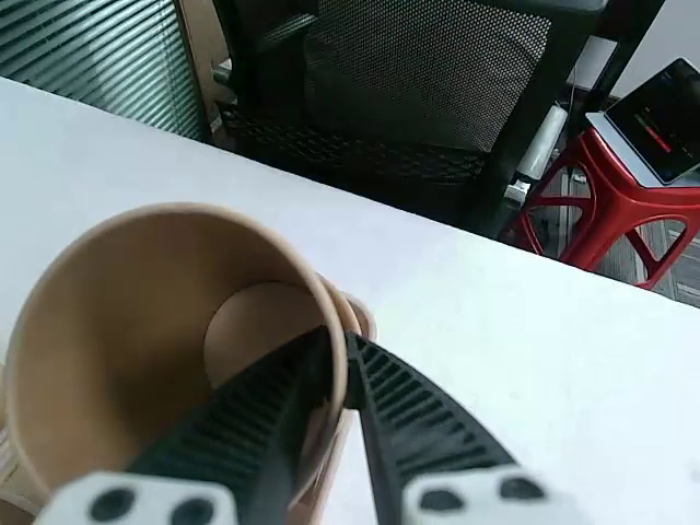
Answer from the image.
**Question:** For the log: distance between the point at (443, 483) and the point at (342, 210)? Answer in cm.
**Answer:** 38.1 cm

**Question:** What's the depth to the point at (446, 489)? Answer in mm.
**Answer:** 76 mm

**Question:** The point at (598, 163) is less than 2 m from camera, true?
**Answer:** yes

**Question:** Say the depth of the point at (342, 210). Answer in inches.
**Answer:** 17.6 in

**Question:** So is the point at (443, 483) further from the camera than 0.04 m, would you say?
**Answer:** yes

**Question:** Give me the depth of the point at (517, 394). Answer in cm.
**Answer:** 36.0 cm

